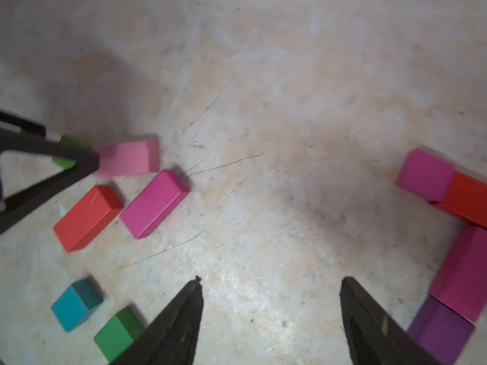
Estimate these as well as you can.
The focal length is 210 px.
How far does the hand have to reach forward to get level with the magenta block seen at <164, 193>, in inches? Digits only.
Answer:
4
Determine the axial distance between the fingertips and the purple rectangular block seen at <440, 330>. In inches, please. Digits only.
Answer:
1
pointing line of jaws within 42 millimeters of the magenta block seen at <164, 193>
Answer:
No
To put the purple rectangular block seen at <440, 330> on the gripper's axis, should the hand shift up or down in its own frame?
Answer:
down
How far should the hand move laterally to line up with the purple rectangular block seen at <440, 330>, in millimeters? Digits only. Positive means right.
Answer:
128
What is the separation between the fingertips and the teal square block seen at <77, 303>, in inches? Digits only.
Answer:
8
